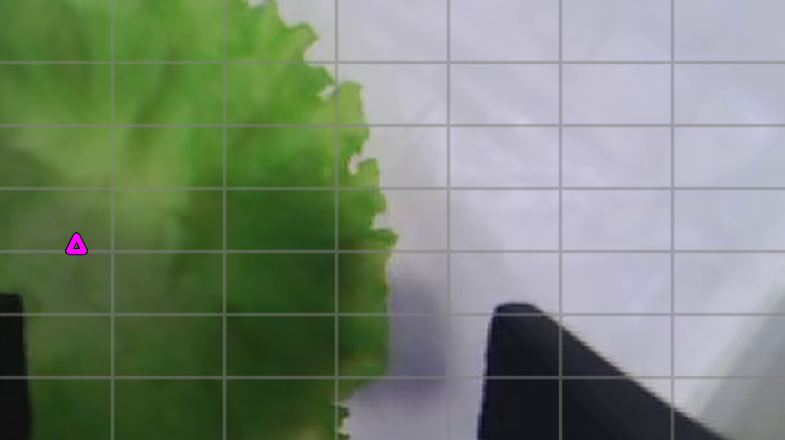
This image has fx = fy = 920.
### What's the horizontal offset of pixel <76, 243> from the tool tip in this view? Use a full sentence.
Laterally, pixel <76, 243> lies away from the gripper tips by 3.4 centimetres to the left.

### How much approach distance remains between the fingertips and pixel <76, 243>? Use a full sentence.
The remaining forward travel before the fingers are even with pixel <76, 243> is 4.4 centimetres.

